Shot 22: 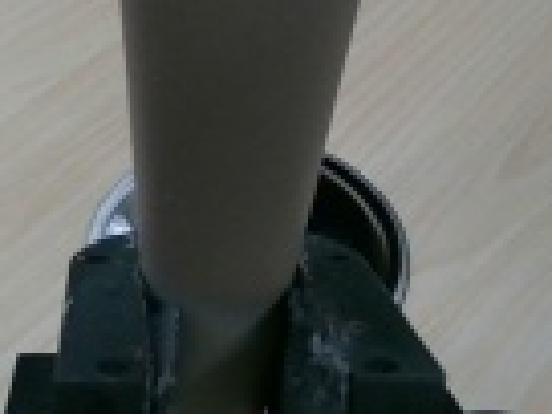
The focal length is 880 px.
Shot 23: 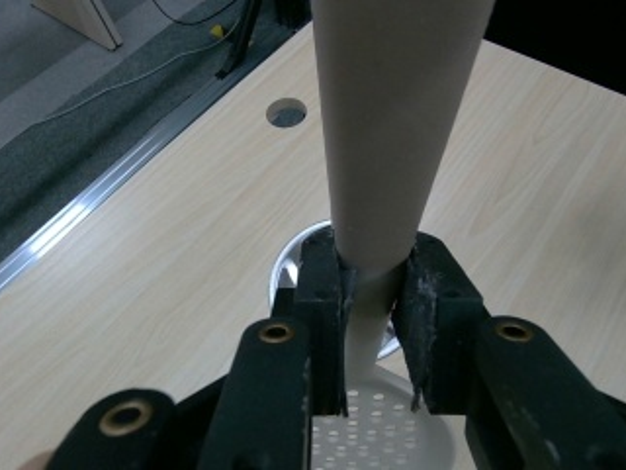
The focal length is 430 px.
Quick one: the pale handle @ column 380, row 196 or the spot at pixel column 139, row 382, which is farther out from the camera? spot at pixel column 139, row 382
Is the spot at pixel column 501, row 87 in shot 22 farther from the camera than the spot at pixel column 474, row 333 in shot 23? yes
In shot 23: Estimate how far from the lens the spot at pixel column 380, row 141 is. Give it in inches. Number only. 2.4
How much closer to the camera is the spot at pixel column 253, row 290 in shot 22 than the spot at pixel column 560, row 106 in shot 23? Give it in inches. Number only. 15.8
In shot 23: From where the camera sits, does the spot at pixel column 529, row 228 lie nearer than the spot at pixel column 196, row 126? yes
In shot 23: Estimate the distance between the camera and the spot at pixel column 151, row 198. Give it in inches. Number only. 18.7
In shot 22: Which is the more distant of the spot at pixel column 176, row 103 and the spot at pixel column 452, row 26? spot at pixel column 452, row 26
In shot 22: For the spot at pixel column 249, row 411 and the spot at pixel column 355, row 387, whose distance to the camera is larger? spot at pixel column 249, row 411
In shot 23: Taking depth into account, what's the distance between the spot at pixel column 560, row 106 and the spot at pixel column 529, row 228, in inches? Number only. 7.1
